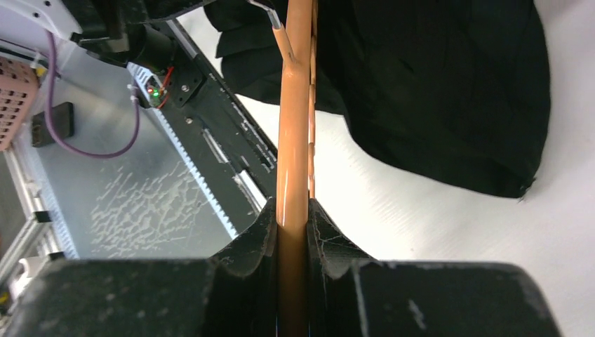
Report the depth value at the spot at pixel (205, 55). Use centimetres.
48.0

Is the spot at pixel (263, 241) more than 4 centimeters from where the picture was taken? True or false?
True.

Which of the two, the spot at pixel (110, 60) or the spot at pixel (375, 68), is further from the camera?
spot at pixel (110, 60)

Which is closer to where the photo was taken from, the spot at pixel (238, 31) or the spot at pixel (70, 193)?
spot at pixel (238, 31)

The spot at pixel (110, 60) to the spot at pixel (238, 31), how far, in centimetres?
18.3

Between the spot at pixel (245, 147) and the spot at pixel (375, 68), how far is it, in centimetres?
20.8

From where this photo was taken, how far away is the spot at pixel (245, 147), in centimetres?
43.5

